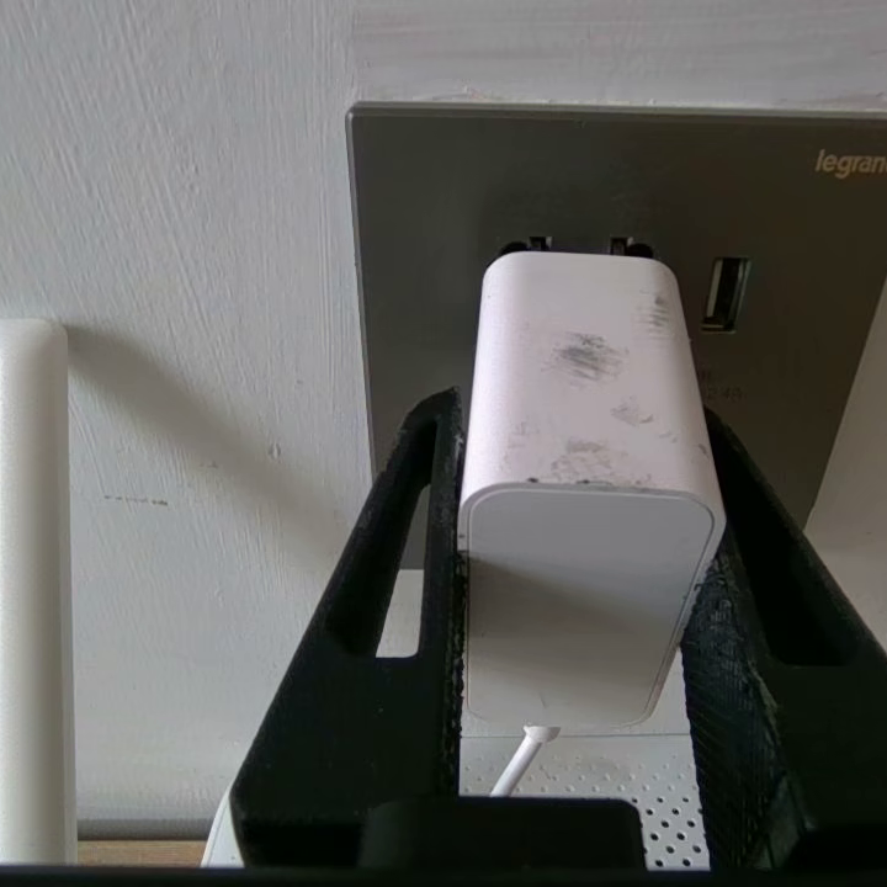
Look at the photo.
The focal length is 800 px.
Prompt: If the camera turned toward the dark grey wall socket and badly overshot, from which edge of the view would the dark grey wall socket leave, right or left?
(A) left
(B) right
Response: A

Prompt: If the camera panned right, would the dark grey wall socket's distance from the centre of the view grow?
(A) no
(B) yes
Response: A

